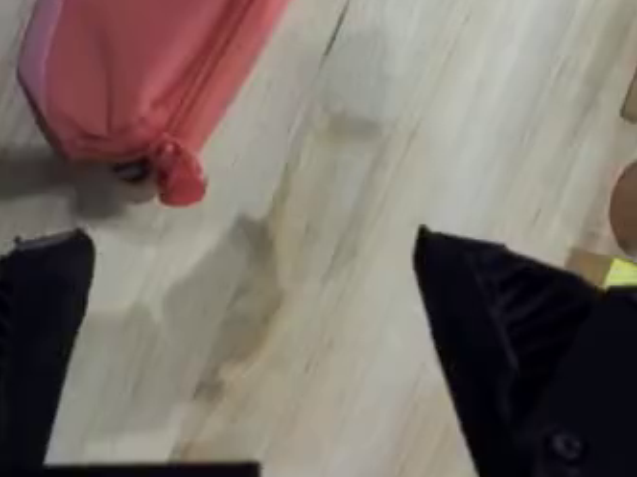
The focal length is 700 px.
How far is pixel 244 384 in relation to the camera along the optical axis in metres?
0.355

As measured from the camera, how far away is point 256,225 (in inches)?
13.37

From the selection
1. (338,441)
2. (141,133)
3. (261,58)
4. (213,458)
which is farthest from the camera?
(338,441)

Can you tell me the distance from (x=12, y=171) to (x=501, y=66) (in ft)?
0.862

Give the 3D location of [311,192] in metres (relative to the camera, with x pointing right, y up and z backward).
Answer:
(-0.004, 0.023, -0.351)

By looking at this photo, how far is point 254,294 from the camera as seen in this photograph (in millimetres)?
347

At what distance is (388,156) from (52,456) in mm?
220

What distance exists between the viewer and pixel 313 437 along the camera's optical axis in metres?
0.383

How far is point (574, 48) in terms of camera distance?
41.7cm

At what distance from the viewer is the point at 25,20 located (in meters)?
0.269

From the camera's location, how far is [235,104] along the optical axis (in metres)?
0.321

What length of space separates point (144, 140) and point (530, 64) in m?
0.258

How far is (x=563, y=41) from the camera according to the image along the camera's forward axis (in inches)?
16.20

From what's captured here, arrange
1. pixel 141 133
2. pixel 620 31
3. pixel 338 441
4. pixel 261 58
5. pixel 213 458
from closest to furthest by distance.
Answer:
pixel 141 133 < pixel 261 58 < pixel 213 458 < pixel 338 441 < pixel 620 31

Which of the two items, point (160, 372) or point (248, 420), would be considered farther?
point (248, 420)

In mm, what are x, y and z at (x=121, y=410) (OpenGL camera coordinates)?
(-92, -81, -326)

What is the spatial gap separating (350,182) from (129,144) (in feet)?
0.513

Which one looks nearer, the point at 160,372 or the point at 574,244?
the point at 160,372

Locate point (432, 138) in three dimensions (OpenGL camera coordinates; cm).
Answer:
(6.0, 5.4, -38.0)

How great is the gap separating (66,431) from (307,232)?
0.486 feet

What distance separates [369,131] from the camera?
0.360 m

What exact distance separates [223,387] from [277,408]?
3.5 cm

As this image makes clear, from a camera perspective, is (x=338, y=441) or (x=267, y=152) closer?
(x=267, y=152)
